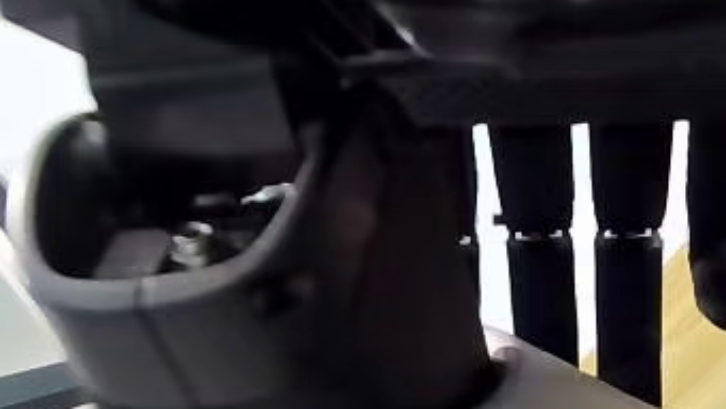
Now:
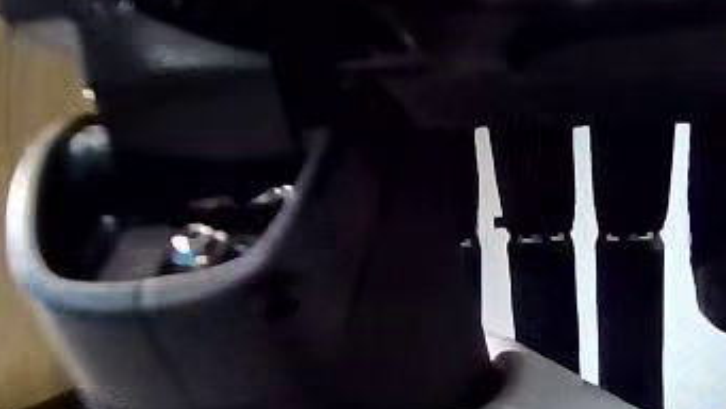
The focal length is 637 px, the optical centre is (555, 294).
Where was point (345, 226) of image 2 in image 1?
on the gripper
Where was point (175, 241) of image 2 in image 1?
moved
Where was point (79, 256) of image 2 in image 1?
on the gripper
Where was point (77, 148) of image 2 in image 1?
on the gripper
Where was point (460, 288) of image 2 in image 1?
on the gripper
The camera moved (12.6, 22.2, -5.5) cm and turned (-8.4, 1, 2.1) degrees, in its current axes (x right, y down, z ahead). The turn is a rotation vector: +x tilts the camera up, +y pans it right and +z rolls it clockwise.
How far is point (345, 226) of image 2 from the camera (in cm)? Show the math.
Match in image 1: it moves with the camera, so can't triangulate
Depth ≈ 4.9 cm
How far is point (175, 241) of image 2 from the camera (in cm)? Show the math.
Match in image 1: it moved, so can't triangulate
Depth ≈ 4.9 cm
